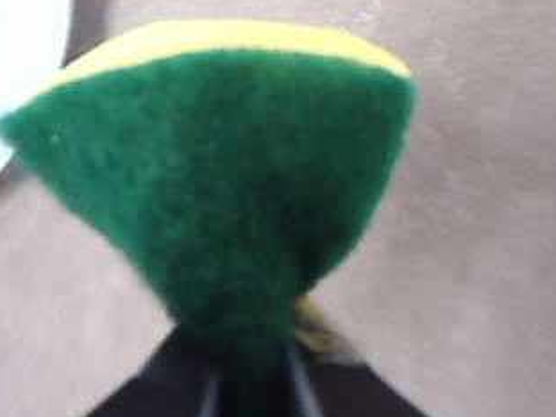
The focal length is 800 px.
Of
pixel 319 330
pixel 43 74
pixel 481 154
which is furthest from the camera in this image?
pixel 481 154

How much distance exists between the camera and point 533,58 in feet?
1.106

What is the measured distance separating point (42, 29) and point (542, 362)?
23.0cm

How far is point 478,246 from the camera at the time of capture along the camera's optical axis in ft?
1.048

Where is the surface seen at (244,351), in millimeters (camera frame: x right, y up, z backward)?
(-4, -18, -104)

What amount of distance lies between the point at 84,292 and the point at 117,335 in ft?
0.067

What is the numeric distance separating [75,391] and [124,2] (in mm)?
156

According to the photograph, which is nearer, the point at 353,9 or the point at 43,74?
the point at 43,74

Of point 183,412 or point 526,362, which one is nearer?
point 183,412

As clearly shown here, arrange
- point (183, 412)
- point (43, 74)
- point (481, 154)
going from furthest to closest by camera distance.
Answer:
1. point (481, 154)
2. point (43, 74)
3. point (183, 412)

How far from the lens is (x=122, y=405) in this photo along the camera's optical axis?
0.302 ft

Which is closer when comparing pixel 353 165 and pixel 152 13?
pixel 353 165

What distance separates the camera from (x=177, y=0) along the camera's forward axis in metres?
0.332

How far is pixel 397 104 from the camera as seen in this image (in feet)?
0.354

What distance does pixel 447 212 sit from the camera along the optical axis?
321mm

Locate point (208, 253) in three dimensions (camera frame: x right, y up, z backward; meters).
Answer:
(-0.009, -0.005, -0.099)

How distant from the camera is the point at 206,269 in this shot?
100 mm

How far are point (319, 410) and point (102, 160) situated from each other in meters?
0.039

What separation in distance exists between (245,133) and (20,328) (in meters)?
0.230

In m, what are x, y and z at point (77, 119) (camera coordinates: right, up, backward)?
(-0.024, 0.011, -0.097)

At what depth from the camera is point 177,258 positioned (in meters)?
0.100

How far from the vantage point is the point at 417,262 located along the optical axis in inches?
12.46

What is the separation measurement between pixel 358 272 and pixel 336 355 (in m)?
0.208
